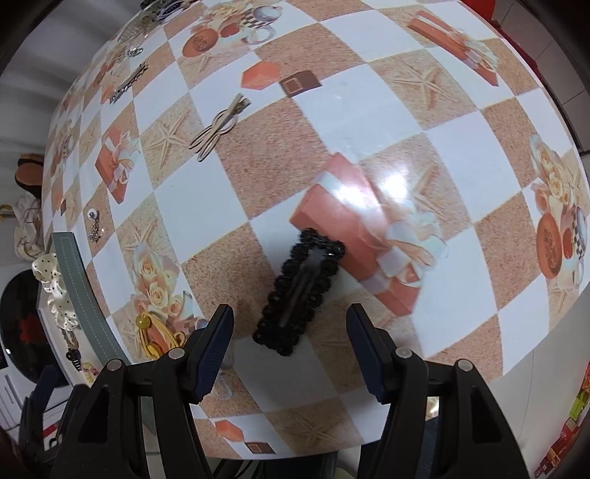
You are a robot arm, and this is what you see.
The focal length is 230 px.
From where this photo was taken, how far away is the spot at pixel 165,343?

Its depth is about 16.3 centimetres.

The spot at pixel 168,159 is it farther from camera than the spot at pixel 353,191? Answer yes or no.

Yes.

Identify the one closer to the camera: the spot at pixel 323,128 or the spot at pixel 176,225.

That's the spot at pixel 323,128.

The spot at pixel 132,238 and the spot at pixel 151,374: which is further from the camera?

The spot at pixel 132,238 sits farther back.

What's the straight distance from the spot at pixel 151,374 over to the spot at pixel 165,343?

Best guess: 11.7 centimetres.

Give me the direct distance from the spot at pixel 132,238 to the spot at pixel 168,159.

The distance is about 7.6 centimetres.

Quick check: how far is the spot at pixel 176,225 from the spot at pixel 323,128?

~12.2 centimetres

